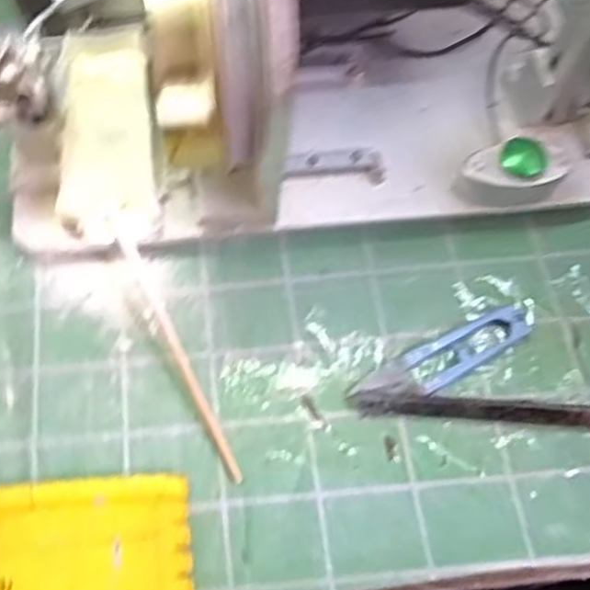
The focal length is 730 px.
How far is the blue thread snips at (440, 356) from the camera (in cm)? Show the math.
Endpoints: (349, 396), (529, 312)
Real size ≈ 10.6 cm
Size in pixels = √((529 - 349)² + (396 - 312)²) = 199 px
Depth = focal length · real size / size in pixels = 730 · 10.6 / 199 = 38.9 cm
